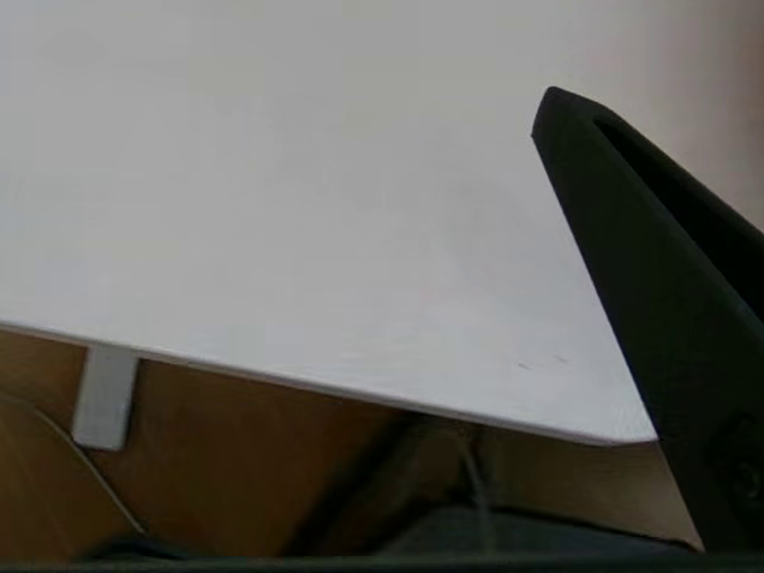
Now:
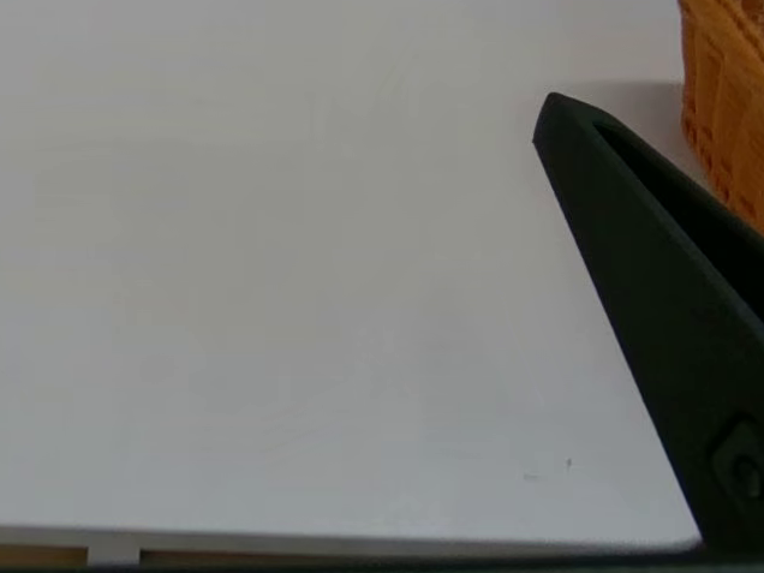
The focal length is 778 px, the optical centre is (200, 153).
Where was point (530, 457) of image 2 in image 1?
[523, 351]
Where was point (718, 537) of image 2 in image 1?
on the gripper
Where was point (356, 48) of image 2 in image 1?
out of view
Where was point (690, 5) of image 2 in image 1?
out of view
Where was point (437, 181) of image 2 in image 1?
[508, 57]
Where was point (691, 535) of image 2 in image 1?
[644, 442]
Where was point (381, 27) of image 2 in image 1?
out of view
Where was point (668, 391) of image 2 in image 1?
on the gripper
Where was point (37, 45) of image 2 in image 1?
out of view
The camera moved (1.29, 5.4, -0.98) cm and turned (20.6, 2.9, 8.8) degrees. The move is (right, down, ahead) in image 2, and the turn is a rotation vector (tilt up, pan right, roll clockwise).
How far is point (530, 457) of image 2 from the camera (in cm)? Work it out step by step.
Match in image 1: (523, 351)
Lens distortion: small
Without the rotation = (523, 351) rotated by (-20.6, -2.9, -8.8) degrees = (579, 623)
Parallax in y = 623 - 457 = 166 px
Pixels from centre = 623 - 153 = 470 px
Depth = (focal length × move down - pixels from centre × move ahead) / parallax = (778 × 5.4 - 470 × (-0.98)) / 166 = (4201.2 - (-460.6)) / 166 = 4661.8 / 166 = 28.1 cm
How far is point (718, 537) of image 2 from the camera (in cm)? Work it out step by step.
Match in image 1: it moves with the camera, so can't triangulate
Depth by eye ≈ 8.2 cm
